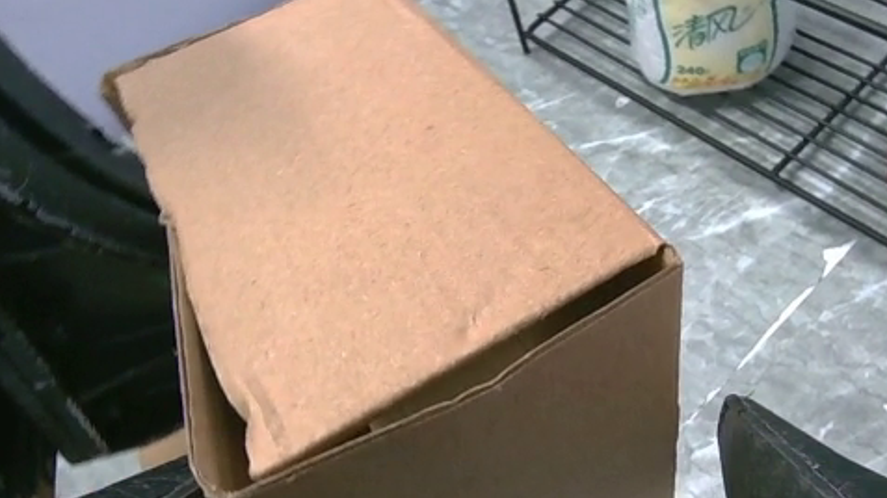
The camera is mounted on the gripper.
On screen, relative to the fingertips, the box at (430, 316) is higher.
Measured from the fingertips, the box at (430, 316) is 2 inches away.
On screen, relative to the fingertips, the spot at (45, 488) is lower.
